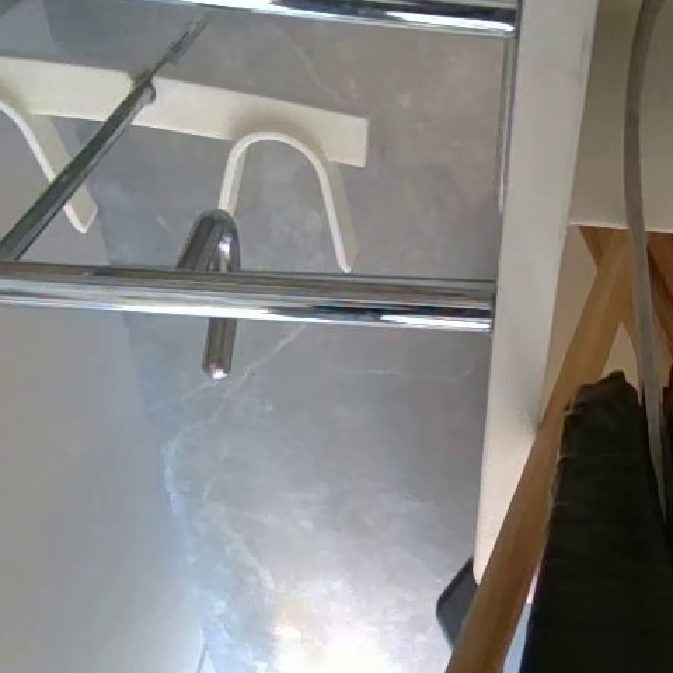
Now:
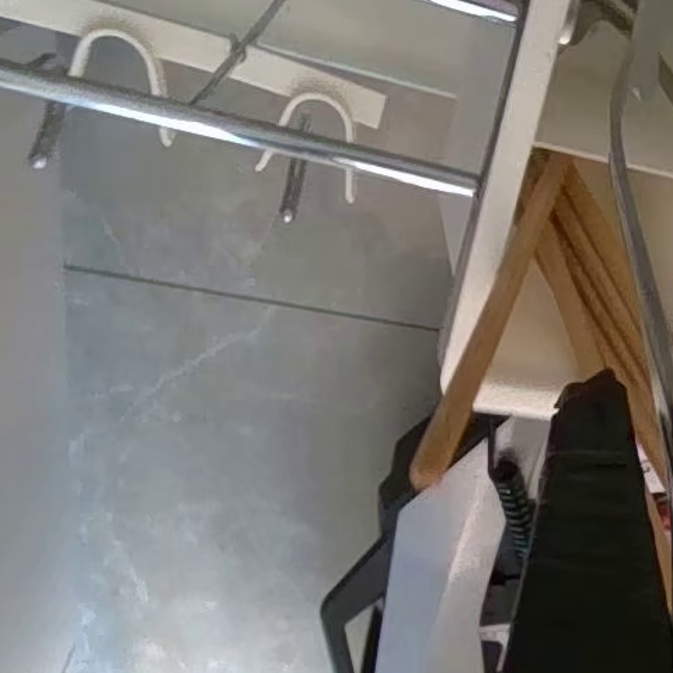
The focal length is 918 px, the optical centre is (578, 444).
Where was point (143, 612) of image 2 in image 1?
[272, 597]
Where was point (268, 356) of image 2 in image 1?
[352, 335]
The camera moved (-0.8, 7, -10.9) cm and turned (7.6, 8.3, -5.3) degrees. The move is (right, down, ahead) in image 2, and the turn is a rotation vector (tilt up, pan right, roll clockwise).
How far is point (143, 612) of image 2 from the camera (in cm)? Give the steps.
Same point in image 1: (272, 597)
Lens distortion: small
Without the rotation = (272, 597) rotated by (-7.6, -8.3, 5.3) degrees = (83, 701)
Shift in y = 701 − 612 = 89 px
Pixels from centre = 701 − 444 = 257 px
Depth = (focal length × move down − pixels from centre × move ahead) ÷ shift = (918 × 7 − 257 × (-10.9)) ÷ 89 = (6426 − (-2801.3)) ÷ 89 = 9227.3 ÷ 89 = 103.7 cm
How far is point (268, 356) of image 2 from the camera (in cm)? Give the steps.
Same point in image 1: (352, 335)
Lens distortion: small
Without the rotation = (352, 335) rotated by (-7.6, -8.3, 5.3) degrees = (213, 428)
Shift in y = 428 − 356 = 72 px
Pixels from centre = 428 − 444 = -16 px
Depth = (focal length × move down − pixels from centre × move ahead) ÷ shift = (918 × 7 − (-16) × (-10.9)) ÷ 72 = (6426 − 174.4) ÷ 72 = 6251.6 ÷ 72 = 86.8 cm
